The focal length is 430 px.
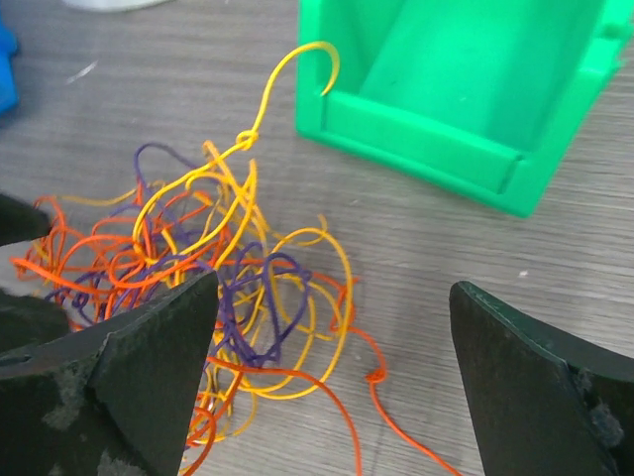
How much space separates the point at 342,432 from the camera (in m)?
0.210

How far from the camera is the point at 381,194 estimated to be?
0.762 ft

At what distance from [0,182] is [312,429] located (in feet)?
0.865

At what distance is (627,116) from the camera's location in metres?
0.210

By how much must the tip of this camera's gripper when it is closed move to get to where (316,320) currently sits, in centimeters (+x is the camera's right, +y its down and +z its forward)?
(-0.5, 2.6, 7.6)

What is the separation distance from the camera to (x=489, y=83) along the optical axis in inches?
9.02

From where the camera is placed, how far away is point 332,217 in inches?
9.30

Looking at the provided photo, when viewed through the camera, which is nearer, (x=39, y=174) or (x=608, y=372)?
(x=608, y=372)

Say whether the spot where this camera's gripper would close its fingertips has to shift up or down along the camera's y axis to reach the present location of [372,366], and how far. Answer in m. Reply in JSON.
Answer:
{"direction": "down", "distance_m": 0.047}

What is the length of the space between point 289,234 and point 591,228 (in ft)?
0.508

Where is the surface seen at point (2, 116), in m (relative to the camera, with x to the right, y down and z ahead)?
(-0.221, -0.086, 0.312)

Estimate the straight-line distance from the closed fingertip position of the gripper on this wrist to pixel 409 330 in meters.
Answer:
0.081

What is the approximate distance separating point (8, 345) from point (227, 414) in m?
0.105

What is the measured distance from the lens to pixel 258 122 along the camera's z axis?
0.240 metres

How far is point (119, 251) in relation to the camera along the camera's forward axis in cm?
26.2

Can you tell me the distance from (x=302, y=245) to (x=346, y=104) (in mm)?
79

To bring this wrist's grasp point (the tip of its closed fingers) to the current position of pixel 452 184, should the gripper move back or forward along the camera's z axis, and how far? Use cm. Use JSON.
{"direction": "forward", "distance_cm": 4.2}

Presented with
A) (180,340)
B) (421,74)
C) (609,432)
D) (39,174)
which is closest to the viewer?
(609,432)

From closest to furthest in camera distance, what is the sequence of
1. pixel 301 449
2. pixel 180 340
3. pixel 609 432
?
pixel 609 432
pixel 180 340
pixel 301 449

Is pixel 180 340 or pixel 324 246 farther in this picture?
pixel 324 246

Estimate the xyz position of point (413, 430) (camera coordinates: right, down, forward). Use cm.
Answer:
(4.7, 9.2, 20.2)

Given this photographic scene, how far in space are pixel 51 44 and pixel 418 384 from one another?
0.339m

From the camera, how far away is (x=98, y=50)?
30.5 centimetres

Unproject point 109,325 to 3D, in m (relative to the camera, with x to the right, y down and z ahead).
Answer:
(-0.048, 0.020, 0.101)

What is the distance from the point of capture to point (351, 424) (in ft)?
0.686

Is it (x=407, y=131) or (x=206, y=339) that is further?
(x=407, y=131)
